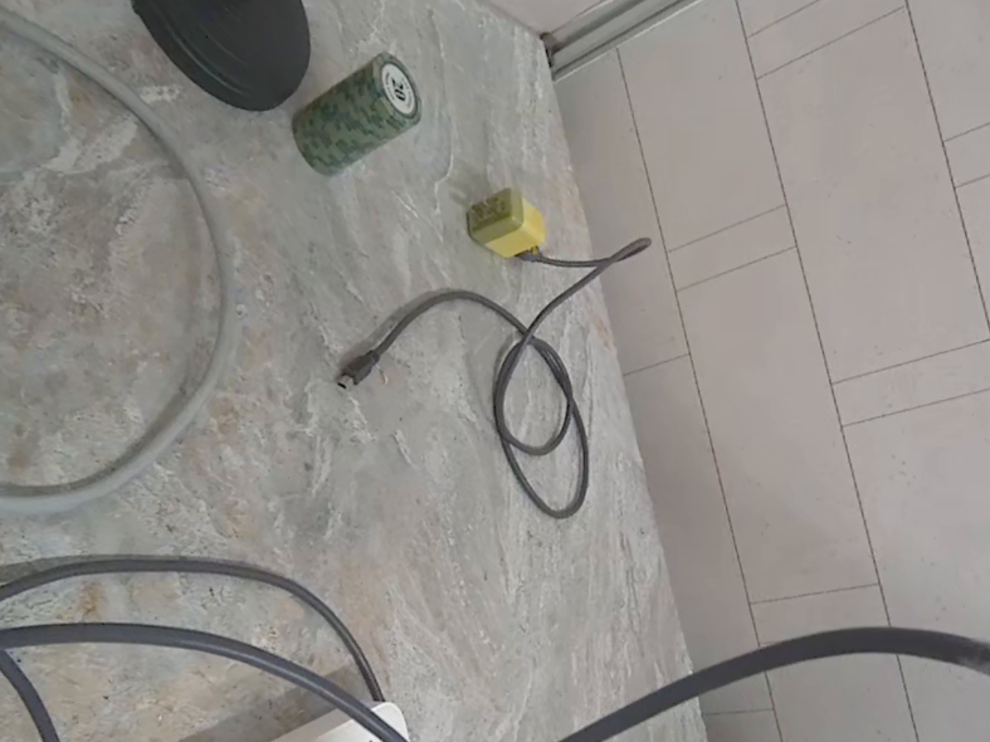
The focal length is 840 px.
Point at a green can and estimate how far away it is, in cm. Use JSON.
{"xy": [362, 110], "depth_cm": 46.0}
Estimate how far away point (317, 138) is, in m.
0.48
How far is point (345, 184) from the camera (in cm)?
51.0
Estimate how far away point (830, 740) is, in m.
0.78
